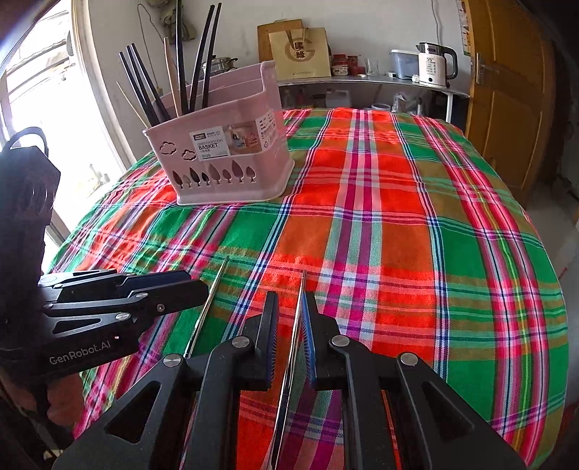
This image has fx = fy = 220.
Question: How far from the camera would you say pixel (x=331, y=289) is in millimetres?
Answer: 147 millimeters

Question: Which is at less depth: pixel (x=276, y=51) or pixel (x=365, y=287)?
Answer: Pixel (x=365, y=287)

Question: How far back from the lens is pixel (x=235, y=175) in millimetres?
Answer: 221 millimeters

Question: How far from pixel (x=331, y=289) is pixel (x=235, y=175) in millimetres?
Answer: 152 millimeters

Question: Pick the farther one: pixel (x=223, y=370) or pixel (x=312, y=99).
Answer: Pixel (x=312, y=99)

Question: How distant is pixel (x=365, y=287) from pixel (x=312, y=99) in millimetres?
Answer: 1434 millimeters

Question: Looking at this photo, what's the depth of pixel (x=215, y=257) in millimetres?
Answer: 186 millimeters

